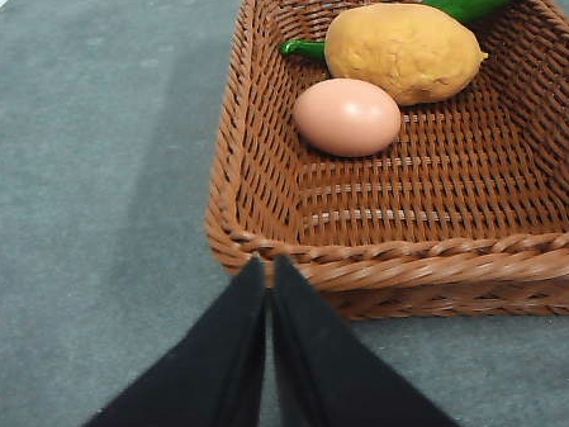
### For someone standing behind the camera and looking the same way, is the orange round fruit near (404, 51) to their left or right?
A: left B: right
B

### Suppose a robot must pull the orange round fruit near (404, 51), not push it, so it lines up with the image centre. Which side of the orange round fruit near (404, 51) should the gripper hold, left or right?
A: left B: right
A

